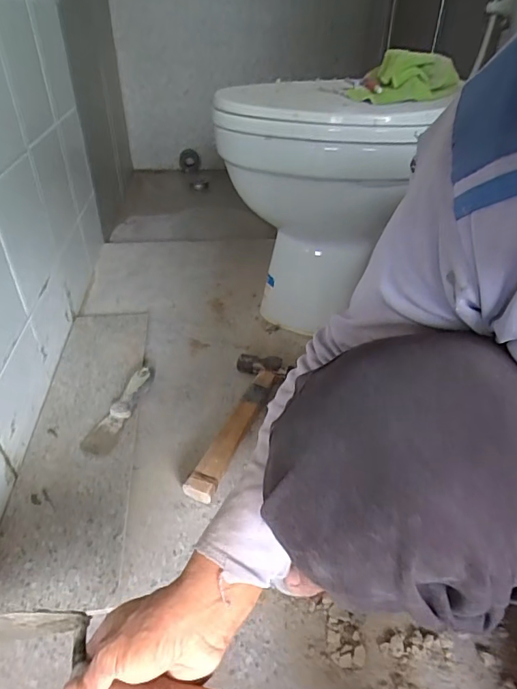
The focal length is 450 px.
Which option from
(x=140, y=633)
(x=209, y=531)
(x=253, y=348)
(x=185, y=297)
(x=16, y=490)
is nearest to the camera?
(x=140, y=633)

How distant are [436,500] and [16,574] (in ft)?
1.715

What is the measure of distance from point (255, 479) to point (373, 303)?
0.162m

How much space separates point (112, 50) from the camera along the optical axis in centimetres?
127.1

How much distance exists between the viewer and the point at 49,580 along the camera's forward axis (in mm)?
504

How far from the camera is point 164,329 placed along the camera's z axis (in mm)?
899

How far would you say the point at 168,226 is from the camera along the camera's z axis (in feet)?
4.287

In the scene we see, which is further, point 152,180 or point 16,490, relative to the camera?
point 152,180

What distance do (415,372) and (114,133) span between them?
1368 millimetres

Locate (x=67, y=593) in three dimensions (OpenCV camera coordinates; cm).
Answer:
(-20.9, 27.3, 49.5)

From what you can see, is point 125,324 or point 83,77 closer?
point 125,324

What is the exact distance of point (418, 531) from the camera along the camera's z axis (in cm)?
15.7

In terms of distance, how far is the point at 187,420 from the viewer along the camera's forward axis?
2.342ft

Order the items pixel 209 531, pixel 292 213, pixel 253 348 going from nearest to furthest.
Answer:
1. pixel 209 531
2. pixel 292 213
3. pixel 253 348

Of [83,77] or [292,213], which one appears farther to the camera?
[83,77]

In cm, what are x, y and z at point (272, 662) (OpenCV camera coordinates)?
(1.4, 32.0, 45.4)

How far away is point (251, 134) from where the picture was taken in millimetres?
655

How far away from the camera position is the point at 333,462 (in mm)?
181

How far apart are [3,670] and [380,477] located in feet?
1.589

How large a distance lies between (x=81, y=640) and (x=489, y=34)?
1.575 meters

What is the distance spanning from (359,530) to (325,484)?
21 mm

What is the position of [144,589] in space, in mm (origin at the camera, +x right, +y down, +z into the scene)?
(-130, 277, 512)

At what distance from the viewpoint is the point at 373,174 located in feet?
2.166
